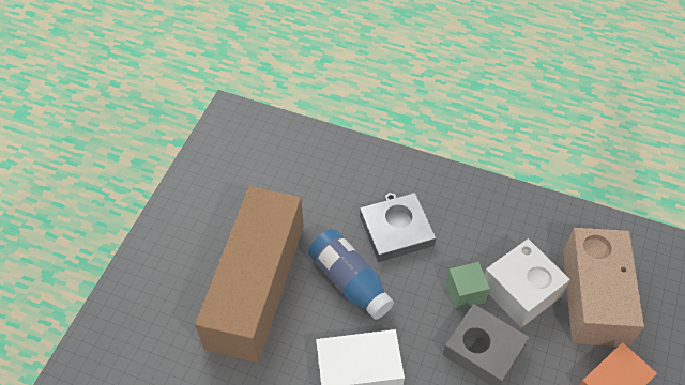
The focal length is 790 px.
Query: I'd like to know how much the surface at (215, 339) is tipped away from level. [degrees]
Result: 90
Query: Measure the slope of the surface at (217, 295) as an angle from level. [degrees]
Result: 0
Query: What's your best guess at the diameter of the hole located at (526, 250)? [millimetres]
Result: 12
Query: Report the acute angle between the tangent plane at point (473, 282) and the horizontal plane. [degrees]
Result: 0
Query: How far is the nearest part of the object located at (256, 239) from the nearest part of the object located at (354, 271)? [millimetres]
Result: 20
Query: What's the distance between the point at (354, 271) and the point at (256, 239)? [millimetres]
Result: 119
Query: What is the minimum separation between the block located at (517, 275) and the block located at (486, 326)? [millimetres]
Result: 19
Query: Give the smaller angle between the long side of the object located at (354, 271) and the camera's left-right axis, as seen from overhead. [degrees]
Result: 52
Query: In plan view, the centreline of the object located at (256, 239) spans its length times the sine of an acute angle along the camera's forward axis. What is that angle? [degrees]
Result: 76
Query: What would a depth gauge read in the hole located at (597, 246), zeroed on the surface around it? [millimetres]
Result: 9
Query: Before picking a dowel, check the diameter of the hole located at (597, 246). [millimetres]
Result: 32
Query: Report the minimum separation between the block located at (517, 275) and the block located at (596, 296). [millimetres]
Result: 7
